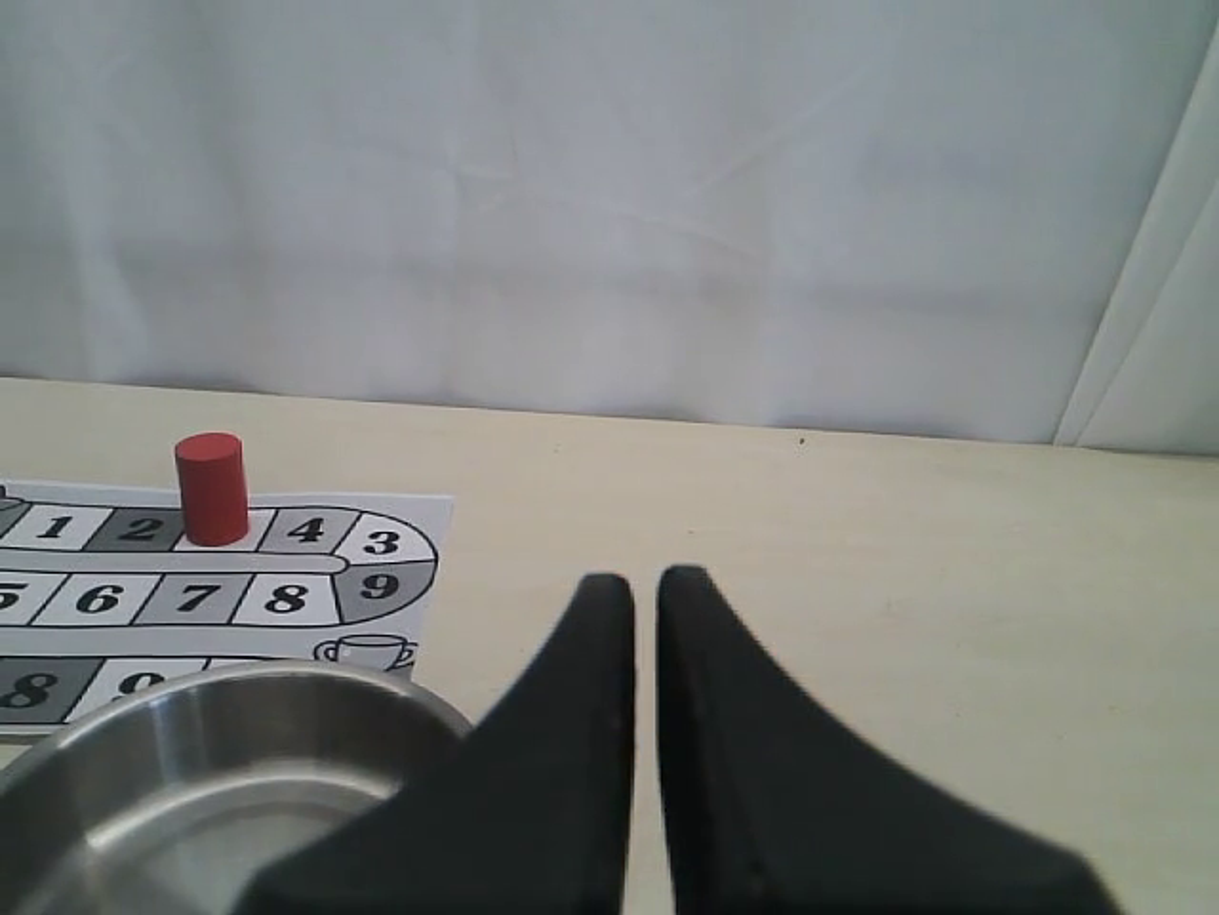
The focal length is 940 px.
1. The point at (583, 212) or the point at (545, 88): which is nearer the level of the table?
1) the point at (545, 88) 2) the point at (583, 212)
2)
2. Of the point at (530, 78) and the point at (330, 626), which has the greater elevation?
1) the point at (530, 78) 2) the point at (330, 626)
1)
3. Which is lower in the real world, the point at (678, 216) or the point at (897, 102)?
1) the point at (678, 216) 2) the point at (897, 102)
1)
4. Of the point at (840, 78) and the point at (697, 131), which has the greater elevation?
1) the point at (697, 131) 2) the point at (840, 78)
2)
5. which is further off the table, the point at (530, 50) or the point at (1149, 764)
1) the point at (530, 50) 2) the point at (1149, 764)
1)
